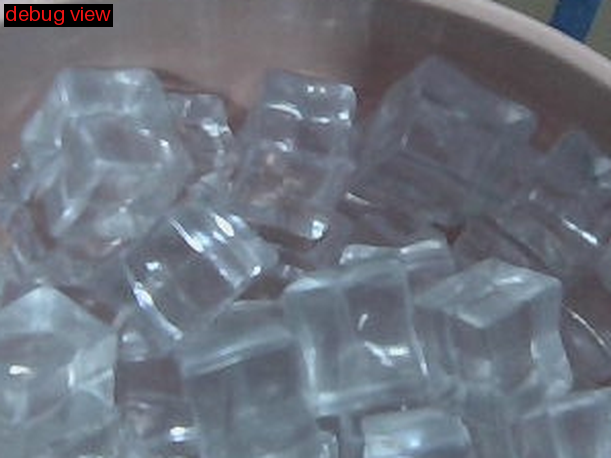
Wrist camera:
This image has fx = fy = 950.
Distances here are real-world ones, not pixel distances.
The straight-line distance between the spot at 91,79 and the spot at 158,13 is 0.03 m.
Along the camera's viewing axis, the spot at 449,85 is 0.16 m out.
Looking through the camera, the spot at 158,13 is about 0.15 m away.
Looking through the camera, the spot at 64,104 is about 0.17 m away.
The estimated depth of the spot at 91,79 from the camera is 0.17 m.
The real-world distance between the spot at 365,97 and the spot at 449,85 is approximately 0.02 m.
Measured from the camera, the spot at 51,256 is 0.18 m away.
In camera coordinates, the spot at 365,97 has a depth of 0.18 m.
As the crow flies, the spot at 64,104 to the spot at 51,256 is 0.03 m.
